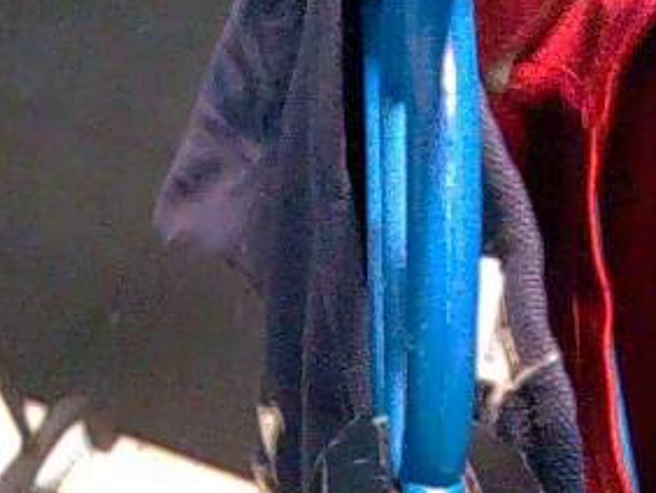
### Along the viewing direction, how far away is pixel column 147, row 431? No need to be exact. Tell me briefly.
Relative to the camera, pixel column 147, row 431 sits at a depth of 104cm.

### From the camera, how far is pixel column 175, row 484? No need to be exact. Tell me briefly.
From the lens, pixel column 175, row 484 is about 99cm away.

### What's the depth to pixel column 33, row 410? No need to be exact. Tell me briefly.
Along the camera's viewing axis, pixel column 33, row 410 is 106cm out.

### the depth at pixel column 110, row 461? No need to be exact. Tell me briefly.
Pixel column 110, row 461 appears at a camera distance of 100cm.

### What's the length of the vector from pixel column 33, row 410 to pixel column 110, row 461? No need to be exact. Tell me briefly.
Pixel column 33, row 410 and pixel column 110, row 461 sit about 12cm from each other.

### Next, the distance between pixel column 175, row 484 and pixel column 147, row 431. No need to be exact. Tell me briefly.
The Euclidean distance from pixel column 175, row 484 to pixel column 147, row 431 measures 8cm.

